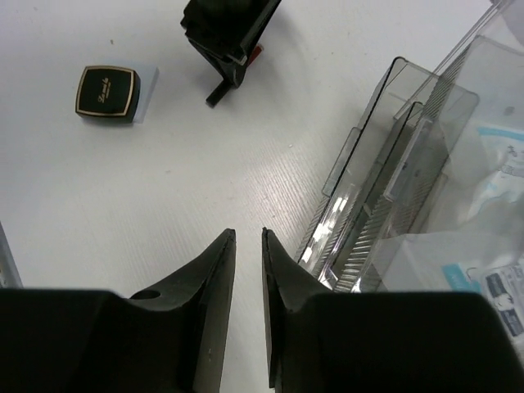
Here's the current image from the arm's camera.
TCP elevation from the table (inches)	8.9
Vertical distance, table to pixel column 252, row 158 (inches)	0.0
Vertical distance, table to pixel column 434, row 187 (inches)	5.6
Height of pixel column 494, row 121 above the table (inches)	5.8
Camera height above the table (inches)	14.8
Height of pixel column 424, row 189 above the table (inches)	5.9
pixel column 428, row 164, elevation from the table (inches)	6.0
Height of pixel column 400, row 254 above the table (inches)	6.5
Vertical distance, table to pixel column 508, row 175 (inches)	6.3
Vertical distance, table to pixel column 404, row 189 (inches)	6.2
